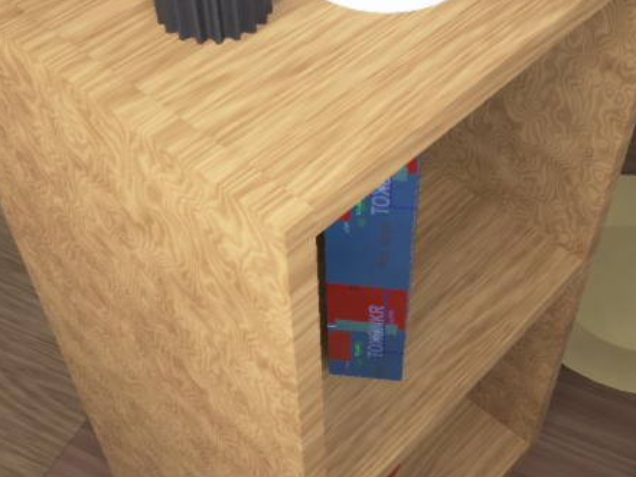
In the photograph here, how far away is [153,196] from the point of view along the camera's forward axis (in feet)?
1.095

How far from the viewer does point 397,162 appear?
1.015ft

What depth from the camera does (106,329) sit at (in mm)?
480

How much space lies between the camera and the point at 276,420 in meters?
0.379

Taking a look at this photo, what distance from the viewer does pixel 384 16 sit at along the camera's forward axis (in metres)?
0.349

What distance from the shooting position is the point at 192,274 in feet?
1.151

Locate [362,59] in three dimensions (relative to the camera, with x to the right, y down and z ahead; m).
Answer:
(0.016, -0.064, 0.332)

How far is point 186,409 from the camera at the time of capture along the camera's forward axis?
0.462m

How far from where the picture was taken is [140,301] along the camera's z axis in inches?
16.30

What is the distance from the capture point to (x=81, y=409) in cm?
162.4

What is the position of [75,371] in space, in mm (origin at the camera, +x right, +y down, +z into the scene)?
(-150, 82, 587)
